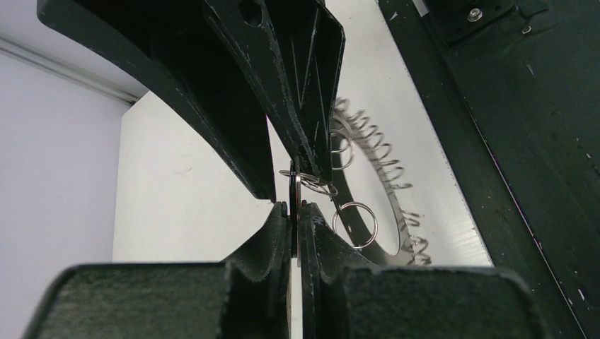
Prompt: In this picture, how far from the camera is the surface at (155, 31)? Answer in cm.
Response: about 12.9 centimetres

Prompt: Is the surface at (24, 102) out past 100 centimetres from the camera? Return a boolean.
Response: false

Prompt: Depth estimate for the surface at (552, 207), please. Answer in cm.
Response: about 25.9 centimetres

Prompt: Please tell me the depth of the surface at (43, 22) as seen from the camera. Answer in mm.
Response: about 120 millimetres

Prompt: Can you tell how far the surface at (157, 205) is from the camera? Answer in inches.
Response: about 24.3 inches

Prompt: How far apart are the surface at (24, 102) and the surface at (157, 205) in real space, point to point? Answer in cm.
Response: about 36.8 centimetres

